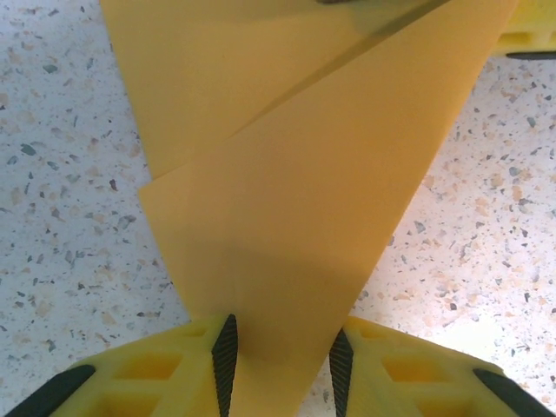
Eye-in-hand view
The camera sees the point at (x=71, y=242) at a depth of 4 inches.
The point at (x=81, y=175) is at a depth of 4 inches.
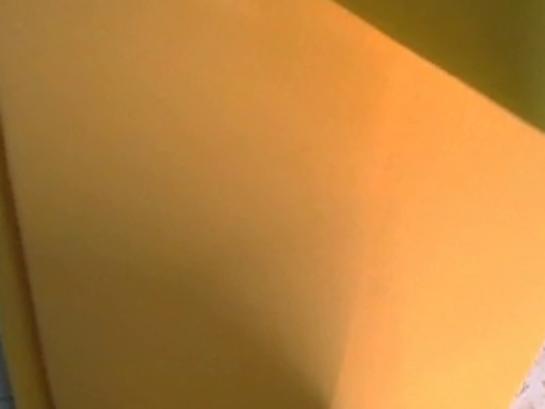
The camera sees the point at (x=491, y=154) at a depth of 4 inches.
The point at (x=267, y=103) is at a depth of 3 inches.
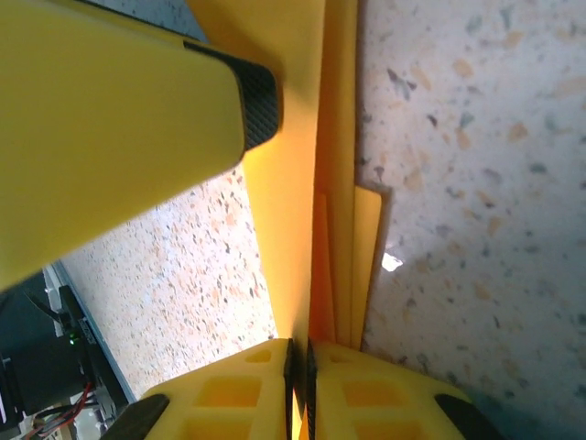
The camera sees the point at (x=251, y=192) at a depth of 4 inches.
The point at (x=301, y=296) is at a depth of 3 inches.
